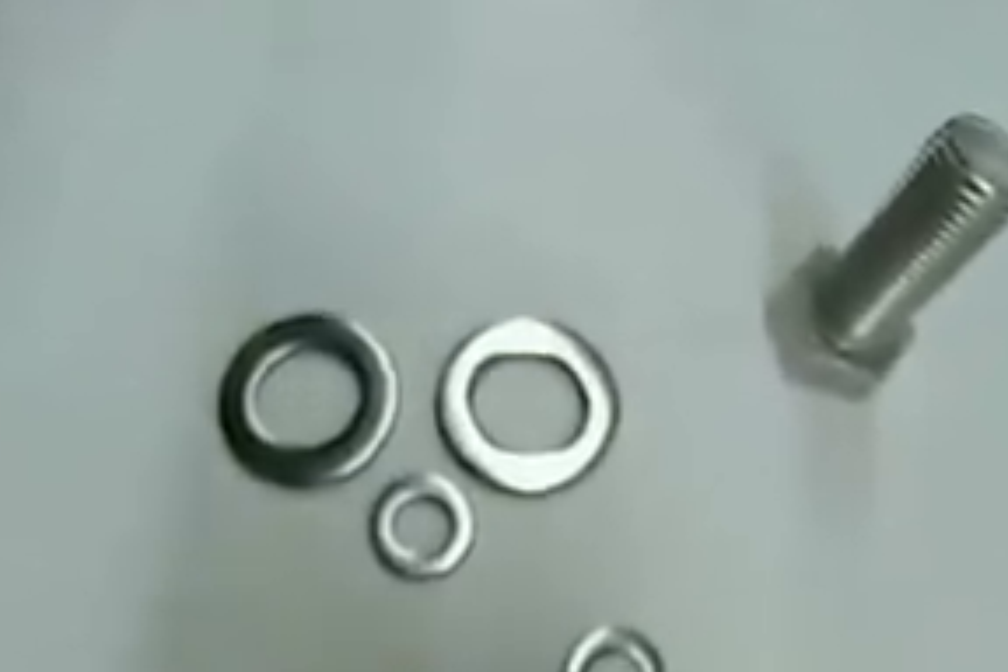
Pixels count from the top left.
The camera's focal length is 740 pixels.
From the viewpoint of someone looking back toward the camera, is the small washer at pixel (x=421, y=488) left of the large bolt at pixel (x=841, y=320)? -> no
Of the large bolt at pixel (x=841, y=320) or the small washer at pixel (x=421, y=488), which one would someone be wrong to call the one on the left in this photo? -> the large bolt
